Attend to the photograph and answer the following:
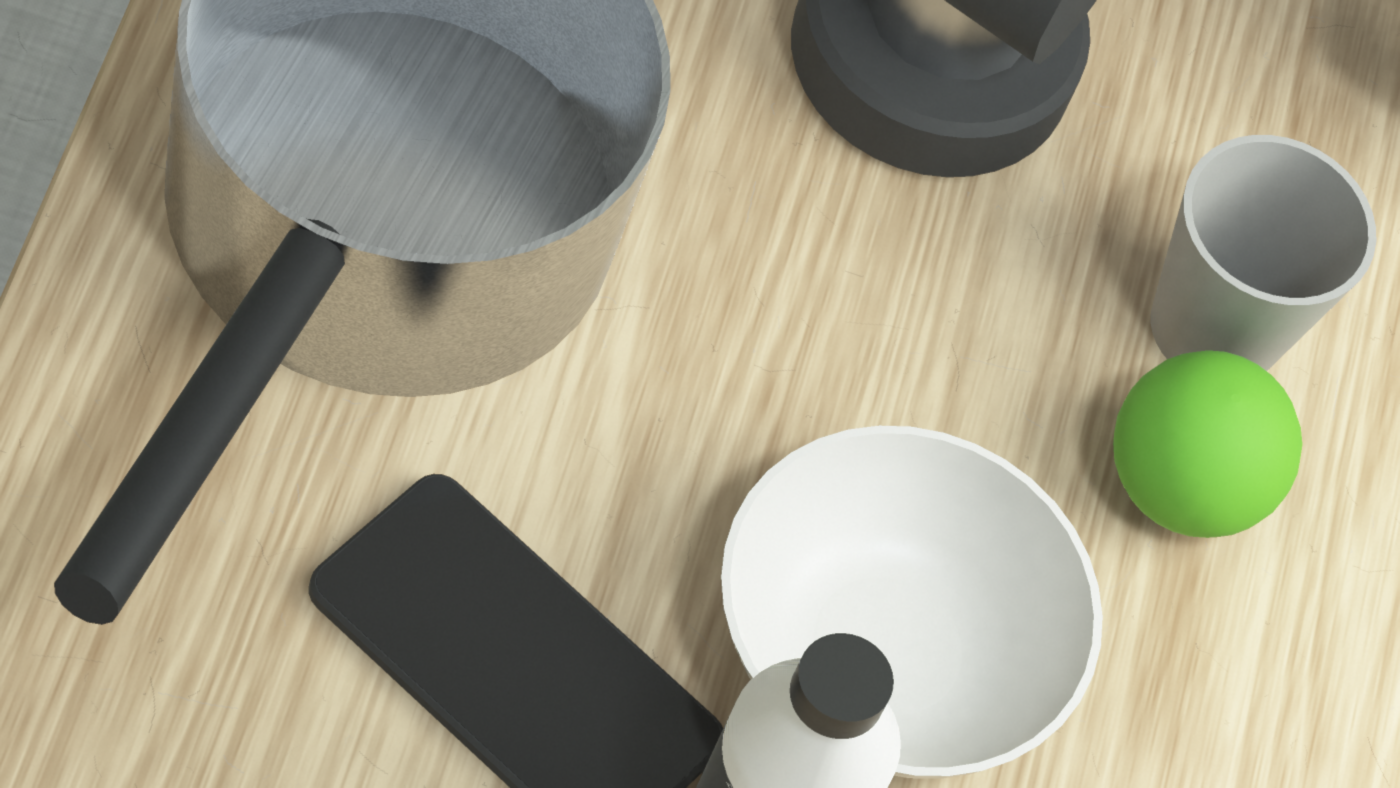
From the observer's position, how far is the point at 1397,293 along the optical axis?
149.9cm

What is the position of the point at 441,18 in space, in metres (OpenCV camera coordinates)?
(-0.096, -0.140, 1.472)

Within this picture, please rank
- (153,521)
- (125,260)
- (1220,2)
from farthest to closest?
1. (1220,2)
2. (125,260)
3. (153,521)

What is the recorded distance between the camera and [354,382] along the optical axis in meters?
1.388

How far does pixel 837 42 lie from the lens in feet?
4.803

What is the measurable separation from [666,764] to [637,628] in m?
0.056

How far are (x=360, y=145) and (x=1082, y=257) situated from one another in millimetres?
272

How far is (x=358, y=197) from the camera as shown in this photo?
142.8cm

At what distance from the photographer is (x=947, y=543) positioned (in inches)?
54.93

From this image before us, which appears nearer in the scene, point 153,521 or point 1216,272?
point 153,521

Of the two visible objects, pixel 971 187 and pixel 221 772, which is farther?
pixel 971 187

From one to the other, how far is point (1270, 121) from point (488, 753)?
42.1cm

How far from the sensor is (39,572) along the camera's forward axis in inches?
52.56

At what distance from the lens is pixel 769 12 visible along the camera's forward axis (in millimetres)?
1509

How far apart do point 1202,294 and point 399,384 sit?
287mm

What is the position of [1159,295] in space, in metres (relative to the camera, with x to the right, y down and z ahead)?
(0.169, -0.036, 1.453)

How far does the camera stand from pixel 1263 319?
140.5cm
